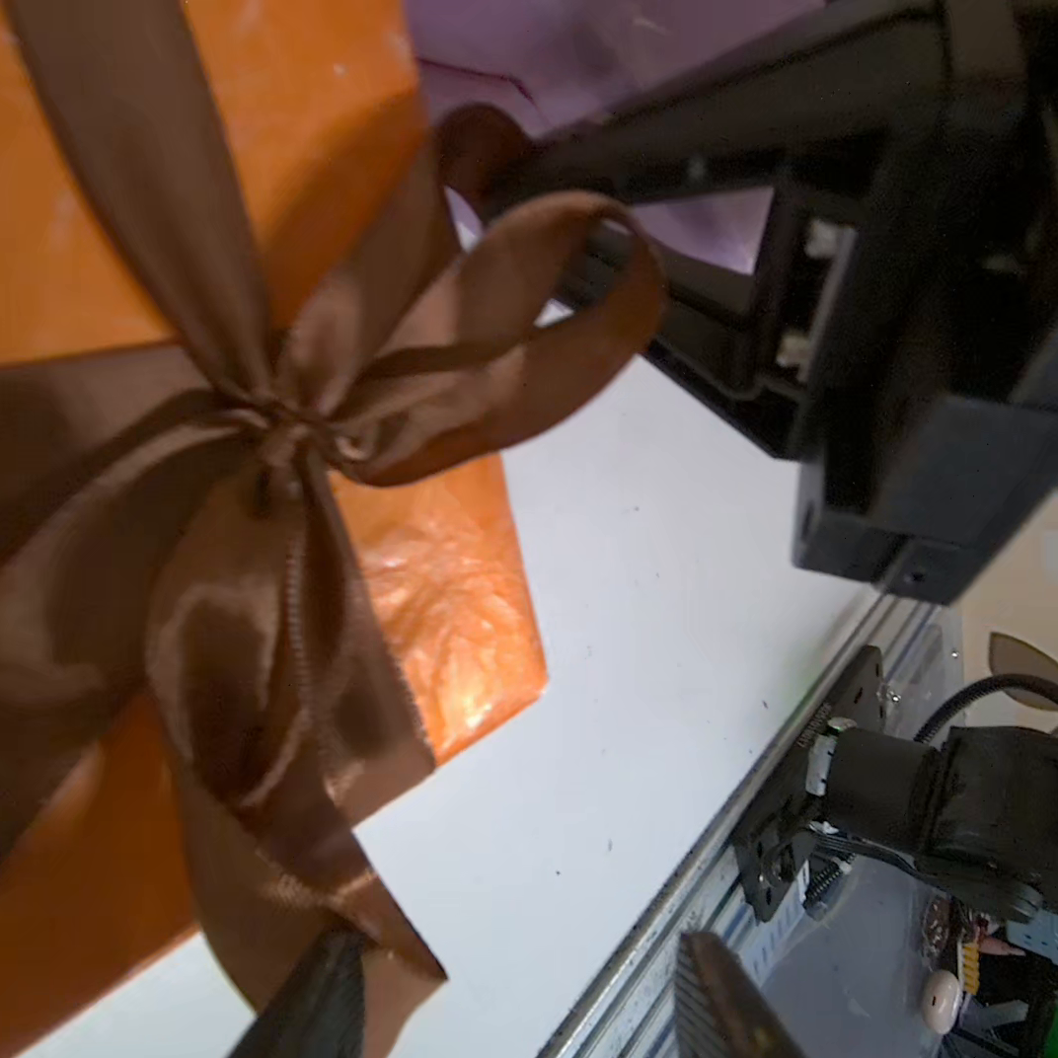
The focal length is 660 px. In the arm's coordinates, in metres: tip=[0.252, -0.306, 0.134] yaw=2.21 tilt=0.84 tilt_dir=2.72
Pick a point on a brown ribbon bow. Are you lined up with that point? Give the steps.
Brown ribbon bow: at (283, 430)
Where the gripper would land if lowered straight down: (371, 865)
Error right in the picture ≈ -0.019 m
Error up in the picture ≈ 0.072 m
Picture right, in the arm's axes = (cos(yaw), sin(yaw)) = (cos(2.21), sin(2.21)) = (-0.597, 0.803)
Picture up, in the arm's axes = (-sin(yaw), cos(yaw)) = (-0.803, -0.597)
Move = error right × picture right + error up × picture up = -0.019 × (-0.597, 0.803) + 0.072 × (-0.803, -0.597) = (-0.046, -0.058) m
Goal = tip + move = (0.252, -0.306) + (-0.046, -0.058) = (0.206, -0.364) m
Distance to move = √((-0.046)² + (-0.058)²) = 0.074 m
Lined up (within 0.02 m)? 0.074 ≥ 0.02, so no
